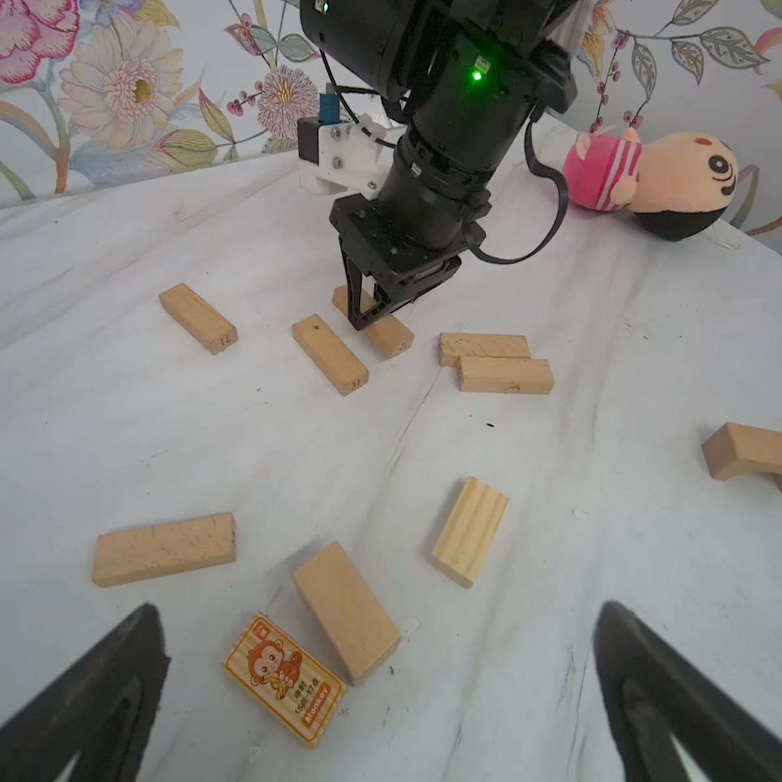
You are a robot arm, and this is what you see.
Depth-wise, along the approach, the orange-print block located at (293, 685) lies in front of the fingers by 71 millimetres.
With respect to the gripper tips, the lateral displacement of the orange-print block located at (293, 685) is 42 millimetres to the left.
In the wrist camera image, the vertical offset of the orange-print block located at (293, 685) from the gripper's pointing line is 139 millimetres down.
